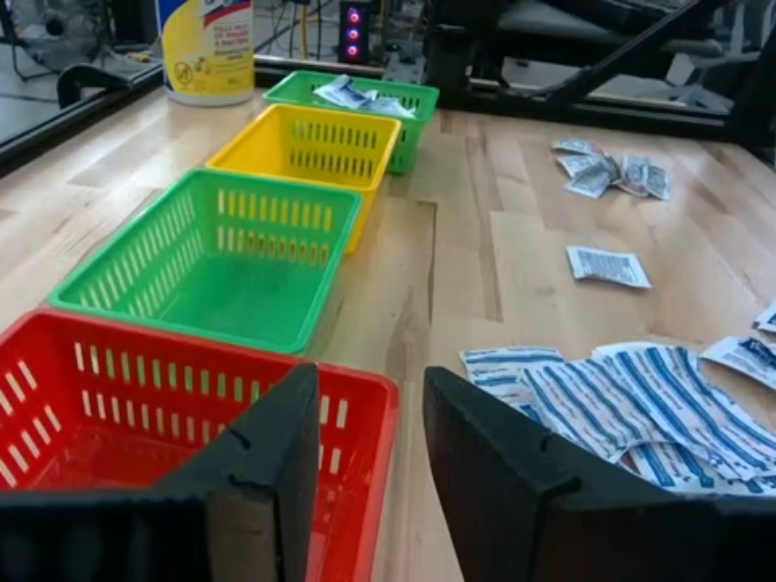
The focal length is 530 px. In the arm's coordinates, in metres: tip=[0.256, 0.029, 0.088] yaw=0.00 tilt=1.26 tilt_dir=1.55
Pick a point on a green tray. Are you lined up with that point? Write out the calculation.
Green tray: at (217, 267)
Where the gripper would land, going straight down: (348, 557)
Gap right in the picture ≈ -0.082 m
Gap up in the picture ≈ 0.238 m
Picture right, in the arm's axes = (cos(yaw), sin(yaw)) = (cos(0.00), sin(0.00)) = (1.000, 0.000)
Picture up, in the arm's axes = (-sin(yaw), cos(yaw)) = (0.000, 1.000)
Move = gap right · picture right + gap up · picture up = -0.082 · (1.000, 0.000) + 0.238 · (0.000, 1.000) = (-0.082, 0.238) m
Target = tip + move = (0.256, 0.029) + (-0.082, 0.238) = (0.174, 0.267) m
Length of the move = √((-0.082)² + 0.238²) = 0.252 m
Lined up (within 0.02 m)? 0.252 ≥ 0.02, so no
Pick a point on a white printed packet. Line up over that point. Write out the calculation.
White printed packet: at (746, 354)
Where the gripper would land, going straight down: (348, 557)
Gap right in the picture ≈ 0.261 m
Gap up in the picture ≈ 0.159 m
Picture right, in the arm's axes = (cos(yaw), sin(yaw)) = (cos(0.00), sin(0.00)) = (1.000, 0.000)
Picture up, in the arm's axes = (-sin(yaw), cos(yaw)) = (0.000, 1.000)
Move = gap right · picture right + gap up · picture up = 0.261 · (1.000, 0.000) + 0.159 · (0.000, 1.000) = (0.261, 0.159) m
Target = tip + move = (0.256, 0.029) + (0.261, 0.159) = (0.517, 0.188) m
Length of the move = √(0.261² + 0.159²) = 0.306 m
Already lined up (within 0.02 m)? 0.306 ≥ 0.02, so no
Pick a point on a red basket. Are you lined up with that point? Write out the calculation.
Red basket: at (91, 398)
Where the gripper would land, going straight down: (348, 557)
Gap right in the picture ≈ -0.119 m
Gap up in the picture ≈ 0.095 m
Picture right, in the arm's axes = (cos(yaw), sin(yaw)) = (cos(0.00), sin(0.00)) = (1.000, 0.000)
Picture up, in the arm's axes = (-sin(yaw), cos(yaw)) = (0.000, 1.000)
Move = gap right · picture right + gap up · picture up = -0.119 · (1.000, 0.000) + 0.095 · (0.000, 1.000) = (-0.119, 0.095) m
Target = tip + move = (0.256, 0.029) + (-0.119, 0.095) = (0.137, 0.124) m
Length of the move = √((-0.119)² + 0.095²) = 0.152 m
Lined up (within 0.02 m)? 0.152 ≥ 0.02, so no
